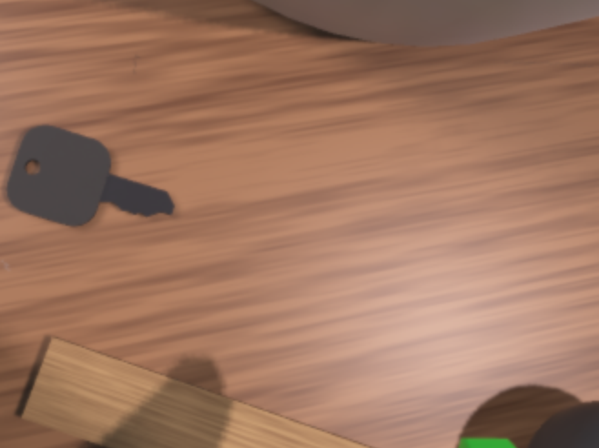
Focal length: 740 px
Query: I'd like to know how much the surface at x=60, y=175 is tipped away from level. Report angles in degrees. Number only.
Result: 0
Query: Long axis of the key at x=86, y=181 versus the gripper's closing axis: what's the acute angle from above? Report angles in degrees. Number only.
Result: 17
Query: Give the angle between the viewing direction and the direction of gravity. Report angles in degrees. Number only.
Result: 13
